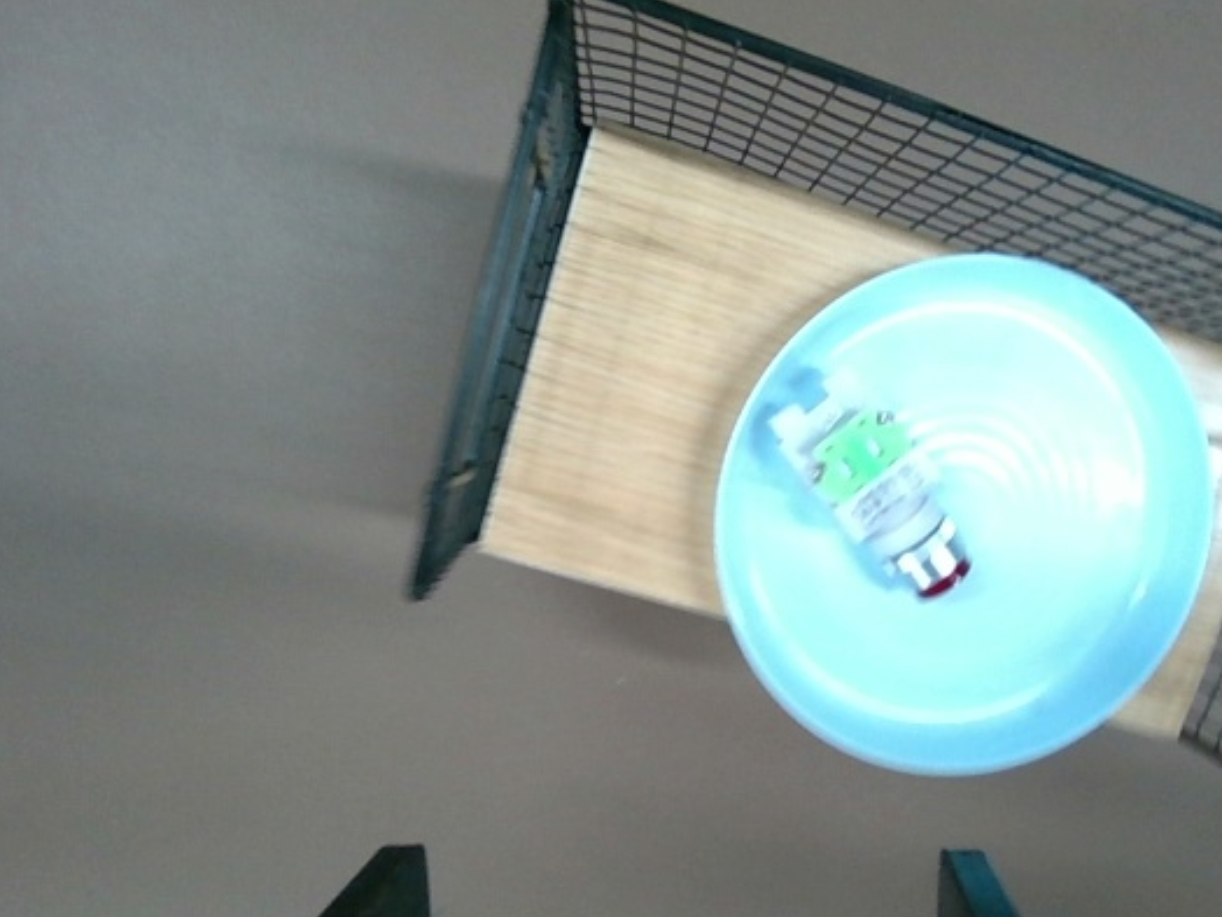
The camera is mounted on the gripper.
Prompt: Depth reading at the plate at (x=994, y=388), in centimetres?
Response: 32.9 cm.

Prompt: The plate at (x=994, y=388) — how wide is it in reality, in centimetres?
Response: 18.4 cm.

